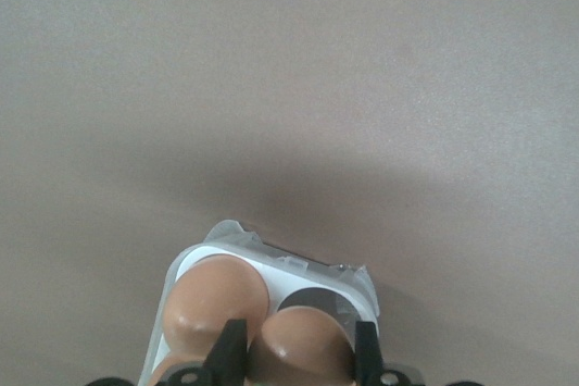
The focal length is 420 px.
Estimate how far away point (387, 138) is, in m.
0.210
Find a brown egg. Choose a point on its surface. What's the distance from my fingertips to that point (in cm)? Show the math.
Where the fingertips would meet: pixel (303, 347), depth ≈ 16.4 cm
Brown egg: pixel (221, 289), depth ≈ 17.3 cm
Forward = object depth - fingertip depth = 17.3 - 16.4 = 0.9 cm
Right of the fingertips ≈ -3.4 cm
Down from the fingertips ≈ -2.0 cm
Total distance = √(forward² + right² + down²) = √(0.9² + (-3.4)² + (-2.0)²) = 4.0 cm
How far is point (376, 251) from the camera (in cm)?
21.6
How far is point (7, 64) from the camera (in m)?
0.233
